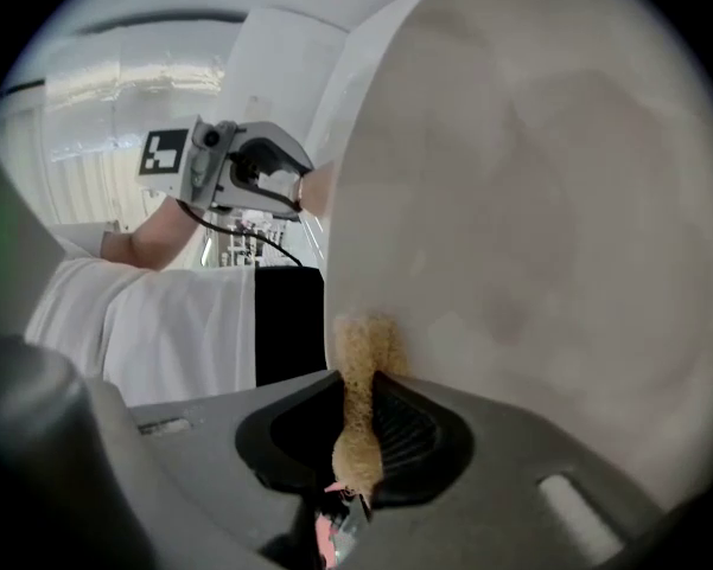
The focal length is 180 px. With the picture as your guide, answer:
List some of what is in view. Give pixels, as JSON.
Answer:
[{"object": "soft sponge", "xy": [362, 333]}]

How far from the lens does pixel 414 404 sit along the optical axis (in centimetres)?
6.7

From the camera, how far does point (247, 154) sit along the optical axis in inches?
5.80

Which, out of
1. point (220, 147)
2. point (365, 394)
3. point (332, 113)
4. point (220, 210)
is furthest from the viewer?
point (332, 113)

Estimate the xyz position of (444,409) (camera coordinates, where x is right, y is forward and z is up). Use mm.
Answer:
(34, 59, -50)

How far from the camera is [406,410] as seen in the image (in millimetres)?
70

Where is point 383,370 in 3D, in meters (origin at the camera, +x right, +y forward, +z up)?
(0.017, 0.105, -0.053)

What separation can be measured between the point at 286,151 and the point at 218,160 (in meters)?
0.069

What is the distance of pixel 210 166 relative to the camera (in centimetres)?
12.6

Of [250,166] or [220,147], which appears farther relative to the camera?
[250,166]

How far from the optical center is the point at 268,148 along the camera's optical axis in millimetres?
149

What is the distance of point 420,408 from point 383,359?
4.6 cm

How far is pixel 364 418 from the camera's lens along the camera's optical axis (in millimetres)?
94

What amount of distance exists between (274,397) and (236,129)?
0.227m

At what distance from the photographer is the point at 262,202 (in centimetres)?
16.0

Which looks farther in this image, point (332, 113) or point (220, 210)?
point (332, 113)

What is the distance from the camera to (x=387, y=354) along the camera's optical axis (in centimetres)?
11.1

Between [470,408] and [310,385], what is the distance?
72 millimetres
